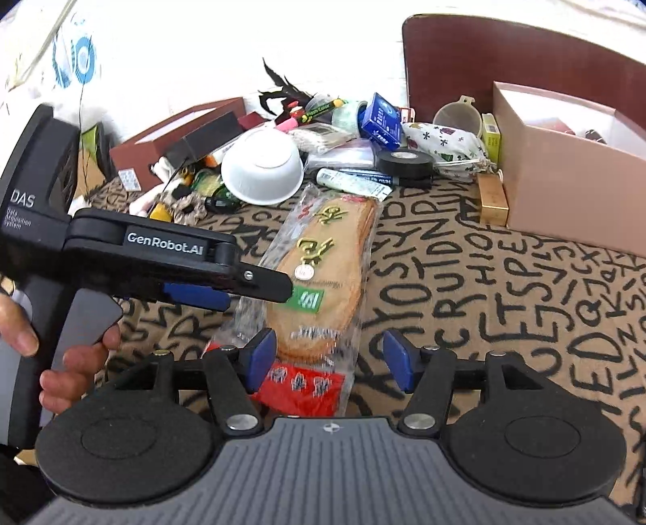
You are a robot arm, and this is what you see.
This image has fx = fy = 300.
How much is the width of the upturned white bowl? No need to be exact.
Roughly 11 cm.

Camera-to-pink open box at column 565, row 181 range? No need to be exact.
I'd estimate 22 cm.

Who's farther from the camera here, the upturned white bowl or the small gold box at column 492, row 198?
The upturned white bowl, I'd say.

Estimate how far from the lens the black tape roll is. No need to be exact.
36 cm or so.

